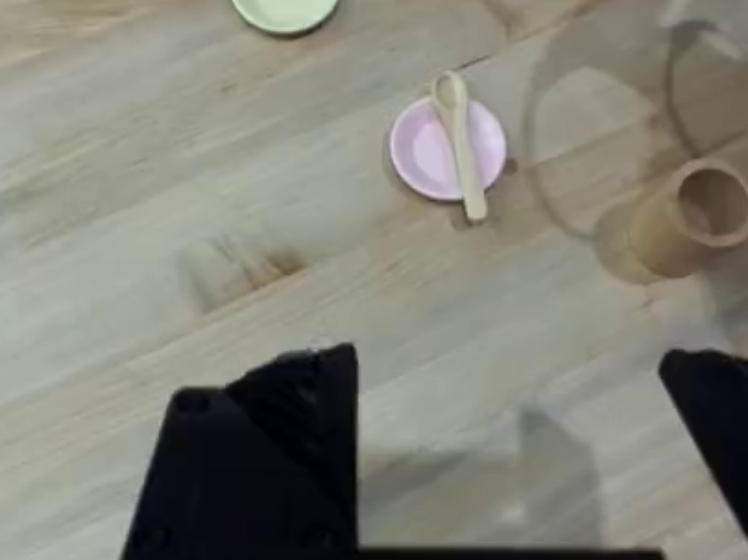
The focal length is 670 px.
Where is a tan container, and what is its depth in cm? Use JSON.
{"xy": [695, 219], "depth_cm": 44.1}
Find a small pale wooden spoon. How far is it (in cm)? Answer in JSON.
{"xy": [449, 91], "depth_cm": 46.4}
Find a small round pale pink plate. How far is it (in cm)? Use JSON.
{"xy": [422, 146], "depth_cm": 46.7}
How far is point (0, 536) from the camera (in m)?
0.40
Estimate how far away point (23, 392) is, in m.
0.42
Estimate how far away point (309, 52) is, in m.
0.49
